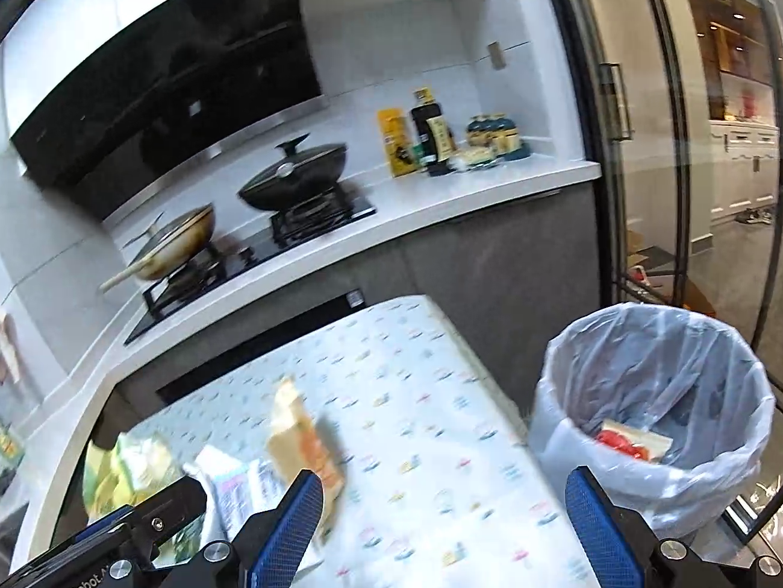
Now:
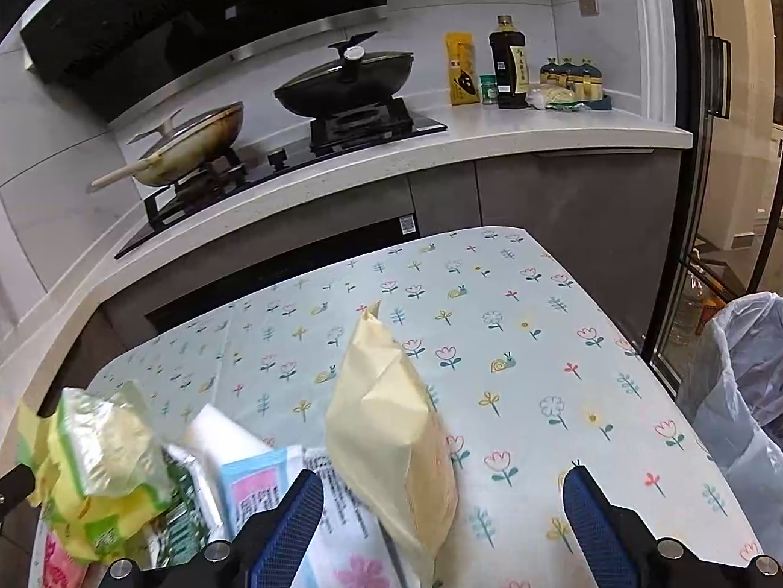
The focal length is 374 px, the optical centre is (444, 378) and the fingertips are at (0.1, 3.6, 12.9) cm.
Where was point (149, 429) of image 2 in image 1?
[171, 454]
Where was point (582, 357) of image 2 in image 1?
[435, 389]
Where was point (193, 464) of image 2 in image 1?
[200, 478]
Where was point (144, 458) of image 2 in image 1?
[169, 469]
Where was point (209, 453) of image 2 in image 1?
[210, 477]
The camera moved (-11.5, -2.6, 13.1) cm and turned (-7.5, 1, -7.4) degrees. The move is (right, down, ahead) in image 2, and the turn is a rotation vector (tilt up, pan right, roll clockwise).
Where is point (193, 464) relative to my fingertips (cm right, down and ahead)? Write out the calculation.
Match in image 1: (200, 478)
Lens distortion: large, but it has little effect on this depth
With the camera's turn undone = (200, 478) rotated by (7.5, -1, 7.4) degrees = (188, 396)
Disparity in y = 396 - 464 = -68 px
Pixels from centre = 396 - 378 = 18 px
Depth = (focal length * move down - pixels from centre * move ahead) / disparity = (374 * (-2.6) - 18 * 13.1) / (-68) = (-972.4 - 235.8) / (-68) = -1208.2 / (-68) = 17.8 cm
Right of the camera ≈ -14.6 cm
Down from the camera ≈ 5.0 cm
Offset = (right, down, depth) - fingertips = (-14.6, 5.0, 17.8) - (0.1, 3.6, 12.9) = (-14.7, 1.4, 4.9) cm
Between the fingers? no
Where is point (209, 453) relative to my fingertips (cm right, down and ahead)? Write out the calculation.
Match in image 1: (210, 477)
Lens distortion: too large to triangulate
Estimated depth ≈ 21.0 cm
Right of the camera ≈ -15.6 cm
Down from the camera ≈ 5.0 cm
Offset = (right, down, depth) - fingertips = (-15.6, 5.0, 21.0) - (0.1, 3.6, 12.9) = (-15.7, 1.4, 8.1) cm
Between the fingers? no
